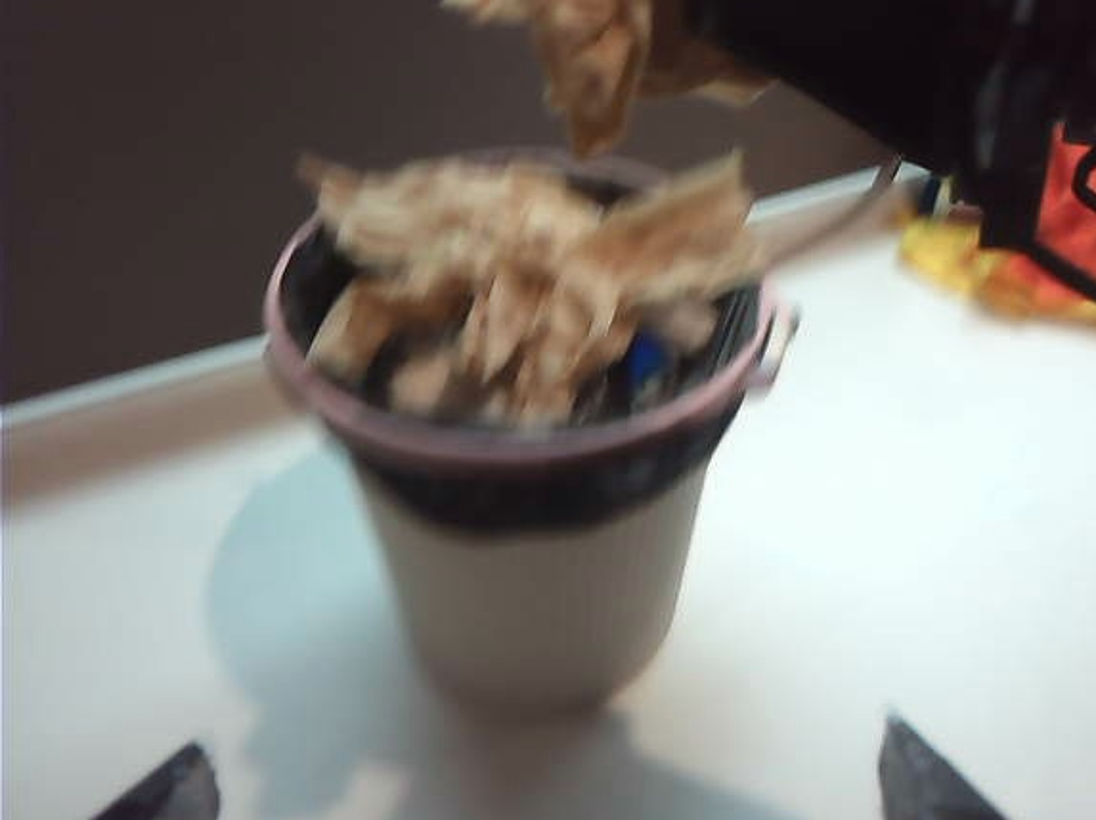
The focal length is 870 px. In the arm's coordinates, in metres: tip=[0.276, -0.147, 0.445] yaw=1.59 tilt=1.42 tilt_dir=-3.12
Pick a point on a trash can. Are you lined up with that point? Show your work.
Trash can: pixel (526, 509)
Going straight down, the gripper lands: below the picture
Gap right in the picture ≈ -0.032 m
Gap up in the picture ≈ 0.213 m
Picture right, in the arm's axes = (cos(yaw), sin(yaw)) = (cos(1.59), sin(1.59)) = (-0.019, 1.000)
Picture up, in the arm's axes = (-sin(yaw), cos(yaw)) = (-1.000, -0.019)
Move = gap right · picture right + gap up · picture up = -0.032 · (-0.019, 1.000) + 0.213 · (-1.000, -0.019) = (-0.212, -0.036) m
New position = tip + move = (0.276, -0.147) + (-0.212, -0.036) = (0.064, -0.183) m
Length of the move = √((-0.212)² + (-0.036)²) = 0.215 m
Lined up (within 0.02 m)? 0.215 ≥ 0.02, so no
